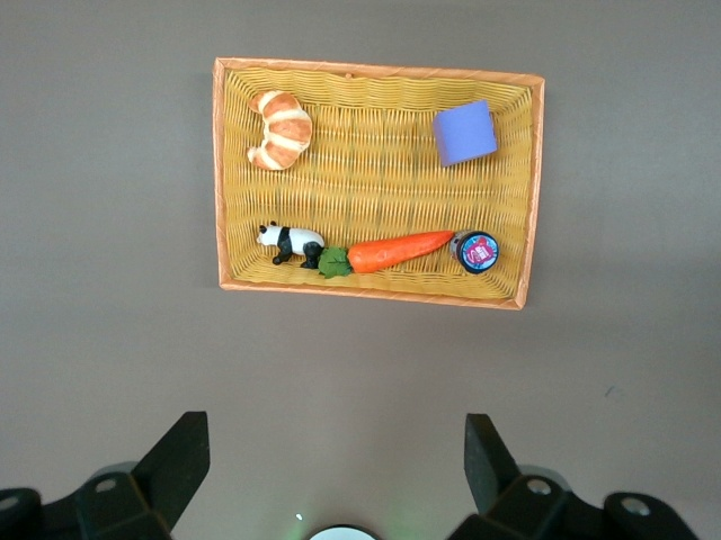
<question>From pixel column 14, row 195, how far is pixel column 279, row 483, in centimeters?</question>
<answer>57.2</answer>
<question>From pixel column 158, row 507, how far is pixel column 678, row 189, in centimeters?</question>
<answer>69.5</answer>
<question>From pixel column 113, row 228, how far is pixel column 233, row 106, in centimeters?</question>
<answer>25.2</answer>
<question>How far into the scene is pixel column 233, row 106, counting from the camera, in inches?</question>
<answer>21.7</answer>
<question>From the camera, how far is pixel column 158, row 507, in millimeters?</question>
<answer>115</answer>
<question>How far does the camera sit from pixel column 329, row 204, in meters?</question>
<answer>0.602</answer>
